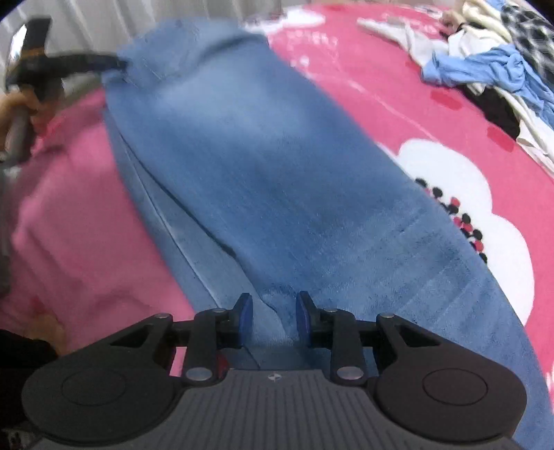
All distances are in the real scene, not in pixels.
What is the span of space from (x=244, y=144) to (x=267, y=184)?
41mm

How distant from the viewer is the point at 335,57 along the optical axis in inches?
10.98

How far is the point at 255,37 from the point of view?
0.750 feet

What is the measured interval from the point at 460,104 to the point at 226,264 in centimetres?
34.8

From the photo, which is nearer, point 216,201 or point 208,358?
point 208,358

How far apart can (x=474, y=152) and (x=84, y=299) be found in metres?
0.403

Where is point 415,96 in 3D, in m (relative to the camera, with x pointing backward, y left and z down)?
(-0.247, -0.172, -0.171)

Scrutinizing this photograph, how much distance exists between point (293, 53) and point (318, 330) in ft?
1.118

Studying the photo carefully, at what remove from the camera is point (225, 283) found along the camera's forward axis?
0.161 m

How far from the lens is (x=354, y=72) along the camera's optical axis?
0.264 m

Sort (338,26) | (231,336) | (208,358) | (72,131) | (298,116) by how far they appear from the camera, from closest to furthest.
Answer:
(208,358)
(231,336)
(298,116)
(72,131)
(338,26)

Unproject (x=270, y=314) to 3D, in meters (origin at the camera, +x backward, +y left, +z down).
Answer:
(-0.149, 0.003, 0.046)

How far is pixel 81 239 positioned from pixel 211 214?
14.1 cm

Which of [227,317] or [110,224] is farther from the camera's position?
[110,224]

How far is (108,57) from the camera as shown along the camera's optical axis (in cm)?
21.6

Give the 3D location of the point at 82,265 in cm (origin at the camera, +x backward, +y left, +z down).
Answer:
(-18.5, 17.3, 2.6)

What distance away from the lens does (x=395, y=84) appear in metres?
0.256

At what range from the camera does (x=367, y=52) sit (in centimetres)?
29.0

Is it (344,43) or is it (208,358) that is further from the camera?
(344,43)

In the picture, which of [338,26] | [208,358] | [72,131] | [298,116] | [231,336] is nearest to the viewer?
[208,358]

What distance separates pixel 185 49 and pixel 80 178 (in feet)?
0.636

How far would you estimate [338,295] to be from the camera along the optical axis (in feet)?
0.471

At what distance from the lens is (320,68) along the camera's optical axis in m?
0.265
